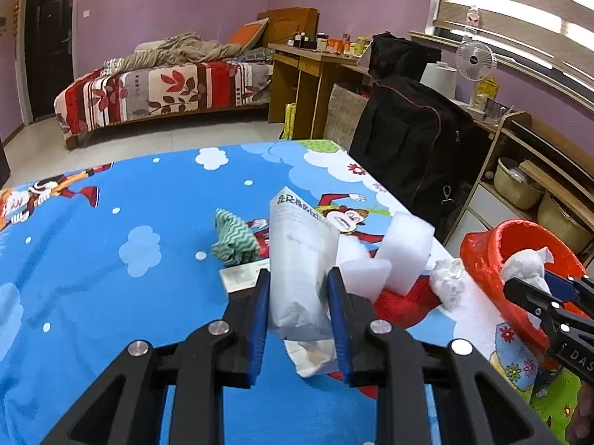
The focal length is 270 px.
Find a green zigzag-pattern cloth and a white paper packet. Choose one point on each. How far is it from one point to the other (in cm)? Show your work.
Green zigzag-pattern cloth: pixel (233, 240), depth ≈ 26.0 cm
White paper packet: pixel (301, 269), depth ≈ 11.0 cm
Offset in the image plane ≈ 6.6 cm
Depth offset = 26.0 − 11.0 = 15.0 cm
Distance = √(offset in the image plane² + depth offset²) = √(6.6² + 15.0²) = 16.4 cm
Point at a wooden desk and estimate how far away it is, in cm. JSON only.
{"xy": [314, 72], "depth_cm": 143.3}
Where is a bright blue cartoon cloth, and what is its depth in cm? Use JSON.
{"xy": [82, 264], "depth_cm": 23.9}
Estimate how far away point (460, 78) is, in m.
0.901
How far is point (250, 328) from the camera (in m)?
0.078
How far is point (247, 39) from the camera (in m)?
2.550
